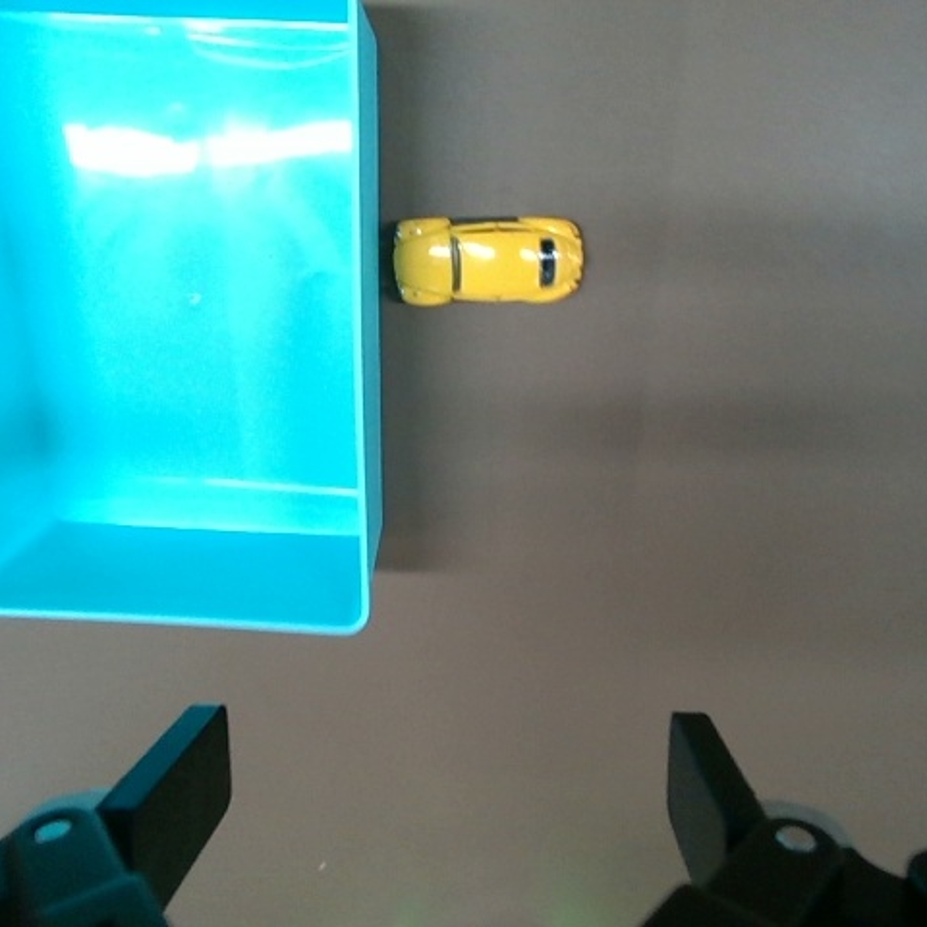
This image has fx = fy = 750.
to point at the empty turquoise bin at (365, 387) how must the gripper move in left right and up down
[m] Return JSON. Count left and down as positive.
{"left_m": 0.056, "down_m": -0.086}

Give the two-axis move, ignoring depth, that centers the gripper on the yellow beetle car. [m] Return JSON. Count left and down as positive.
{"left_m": -0.004, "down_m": -0.154}

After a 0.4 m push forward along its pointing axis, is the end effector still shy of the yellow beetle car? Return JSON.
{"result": false}

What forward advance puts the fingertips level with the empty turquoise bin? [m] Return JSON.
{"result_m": 0.224}

